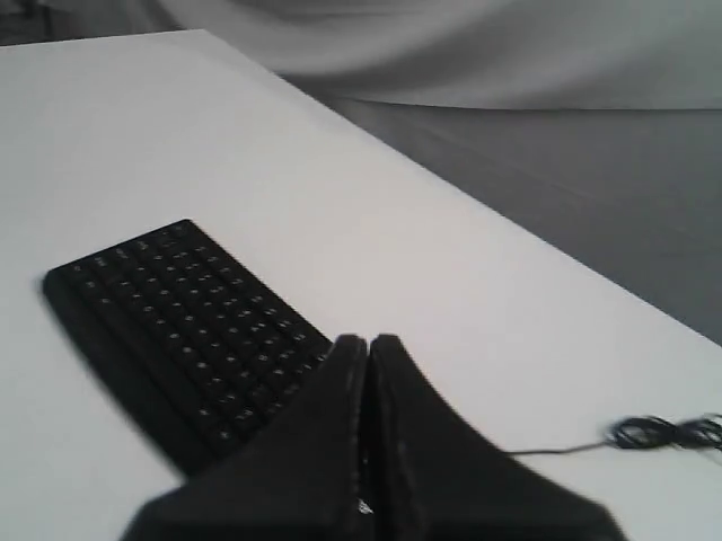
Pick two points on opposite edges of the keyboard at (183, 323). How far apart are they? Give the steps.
Physical span ≈ 15.3 cm
Endpoints: (111, 392), (243, 267)
Span in the image = sqrt((243 - 111)^2 + (392 - 267)^2) = 182 px
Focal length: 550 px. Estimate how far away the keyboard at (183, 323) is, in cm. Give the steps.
Depth = focal length * physical span / span in the image = 550 * 15.3 / 182 = 46.2 cm
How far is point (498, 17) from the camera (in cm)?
102.6
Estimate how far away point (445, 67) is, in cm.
114.2
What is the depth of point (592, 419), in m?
0.468
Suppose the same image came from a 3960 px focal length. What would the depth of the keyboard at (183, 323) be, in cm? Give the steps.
Depth = focal length * physical span / span in the image = 3960 * 15.3 / 182 = 332.9 cm
